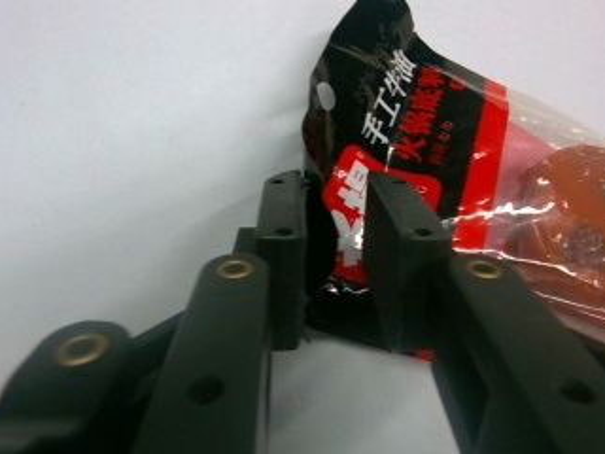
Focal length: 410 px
i need the depth for the surface at x=239, y=173
Reply in plain English.
Its depth is about 12.0 centimetres.
Which is closest to the camera between the surface at x=8, y=169 and the surface at x=40, y=44? Reply in plain English.
The surface at x=8, y=169 sits closer.
Of the surface at x=356, y=415 and the surface at x=356, y=108, which has the smaller depth? Reply in plain English.
The surface at x=356, y=415 sits closer.
Please report the distance between the lens and the surface at x=553, y=29. Reply in plain English.
Maybe 18.9 centimetres.
Distance, the surface at x=356, y=415 to the surface at x=403, y=263? Reply in plain English.
Looks like 4.2 centimetres.
